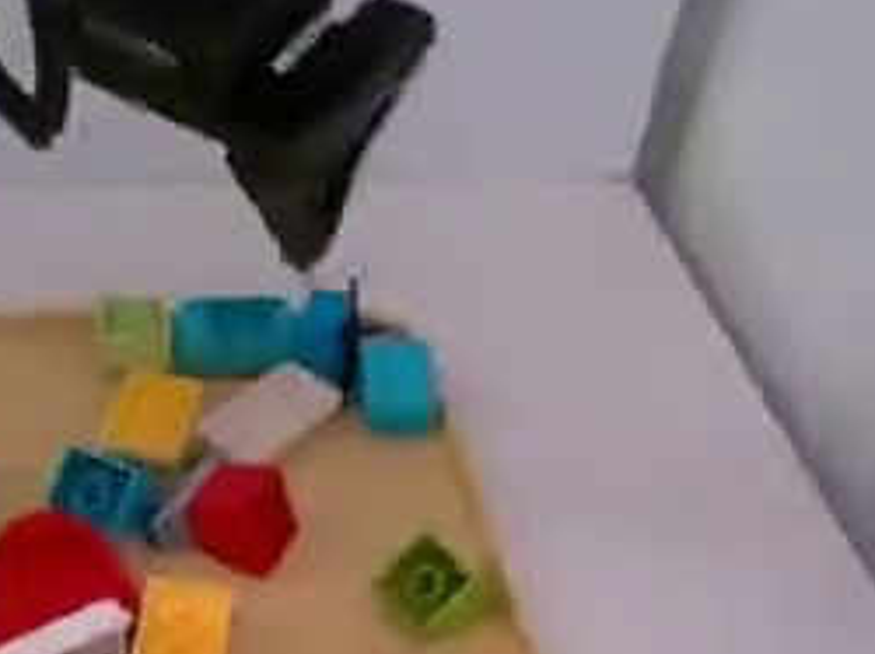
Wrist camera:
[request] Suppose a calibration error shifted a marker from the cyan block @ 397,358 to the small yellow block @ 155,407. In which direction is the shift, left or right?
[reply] left
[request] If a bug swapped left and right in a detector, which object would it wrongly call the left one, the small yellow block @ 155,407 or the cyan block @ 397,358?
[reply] the cyan block
